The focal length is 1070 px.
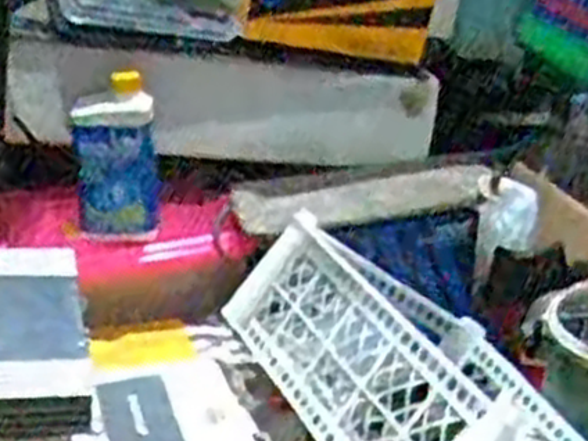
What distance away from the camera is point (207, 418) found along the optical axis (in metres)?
1.051

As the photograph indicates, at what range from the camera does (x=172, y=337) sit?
124.4cm

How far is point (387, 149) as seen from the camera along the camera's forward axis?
1526mm

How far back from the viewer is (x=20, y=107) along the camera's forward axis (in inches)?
46.79

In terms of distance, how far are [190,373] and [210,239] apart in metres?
0.224

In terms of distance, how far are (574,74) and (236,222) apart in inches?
23.12

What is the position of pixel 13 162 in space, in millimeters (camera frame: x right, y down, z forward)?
(-319, -65, 1223)

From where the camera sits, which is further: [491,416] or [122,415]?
[122,415]

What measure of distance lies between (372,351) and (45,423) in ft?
0.976

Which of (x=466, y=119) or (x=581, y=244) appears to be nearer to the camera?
(x=581, y=244)

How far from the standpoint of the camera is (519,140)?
5.683 ft

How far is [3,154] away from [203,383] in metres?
0.361

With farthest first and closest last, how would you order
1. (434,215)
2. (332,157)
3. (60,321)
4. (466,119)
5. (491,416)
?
1. (466,119)
2. (332,157)
3. (434,215)
4. (60,321)
5. (491,416)

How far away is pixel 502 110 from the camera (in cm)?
166.2

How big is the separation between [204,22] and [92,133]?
196 mm

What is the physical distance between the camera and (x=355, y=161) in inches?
60.47

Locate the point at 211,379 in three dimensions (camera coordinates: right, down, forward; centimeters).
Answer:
(-8.4, 16.2, 109.3)

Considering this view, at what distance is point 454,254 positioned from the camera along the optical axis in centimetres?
138.9

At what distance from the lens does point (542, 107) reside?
1627 mm

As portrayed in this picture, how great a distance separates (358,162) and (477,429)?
2.413ft

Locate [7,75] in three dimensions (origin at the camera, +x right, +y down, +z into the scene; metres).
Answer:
(-0.310, -0.157, 1.171)

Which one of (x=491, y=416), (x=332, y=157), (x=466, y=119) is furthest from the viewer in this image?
(x=466, y=119)
